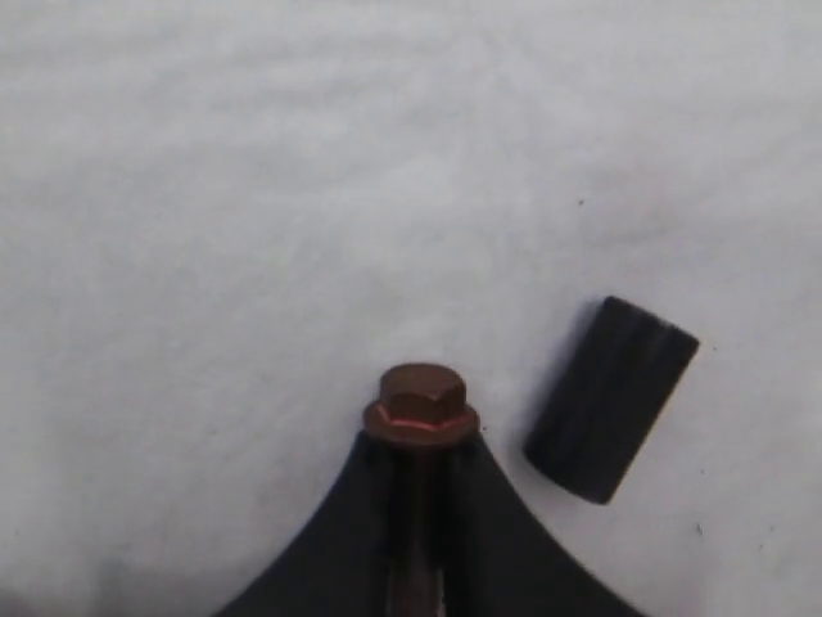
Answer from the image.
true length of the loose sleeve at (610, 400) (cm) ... 3.5
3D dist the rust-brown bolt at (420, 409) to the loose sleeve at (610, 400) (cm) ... 3.4
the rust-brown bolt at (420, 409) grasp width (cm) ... 1.9
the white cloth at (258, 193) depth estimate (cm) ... 10.9
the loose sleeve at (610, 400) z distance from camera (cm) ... 11.1
